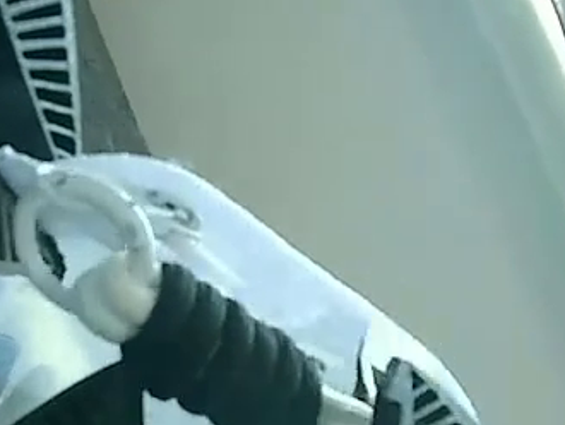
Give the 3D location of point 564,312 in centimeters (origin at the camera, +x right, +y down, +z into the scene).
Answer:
(16.2, 5.9, 46.9)

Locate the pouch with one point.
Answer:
(283, 275)

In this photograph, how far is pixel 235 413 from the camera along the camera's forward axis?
4.51 inches

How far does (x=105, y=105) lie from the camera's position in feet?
1.722

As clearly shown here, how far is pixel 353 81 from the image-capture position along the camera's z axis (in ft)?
1.670

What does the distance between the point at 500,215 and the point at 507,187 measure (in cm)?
1.7

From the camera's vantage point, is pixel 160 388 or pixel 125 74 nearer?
pixel 160 388

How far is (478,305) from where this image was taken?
0.488 m

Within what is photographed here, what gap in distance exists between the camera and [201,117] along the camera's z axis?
21.55 inches

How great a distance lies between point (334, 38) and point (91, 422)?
43.5cm

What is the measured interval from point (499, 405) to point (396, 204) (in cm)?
13.7

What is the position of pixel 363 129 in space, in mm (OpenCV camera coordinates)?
(52, -53, 508)

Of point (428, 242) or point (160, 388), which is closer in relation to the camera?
point (160, 388)

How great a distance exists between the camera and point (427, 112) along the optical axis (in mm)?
492

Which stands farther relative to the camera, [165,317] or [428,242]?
[428,242]

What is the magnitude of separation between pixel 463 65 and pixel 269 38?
0.129 meters

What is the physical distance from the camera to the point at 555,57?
0.450m

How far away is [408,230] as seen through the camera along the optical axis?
1.646 feet
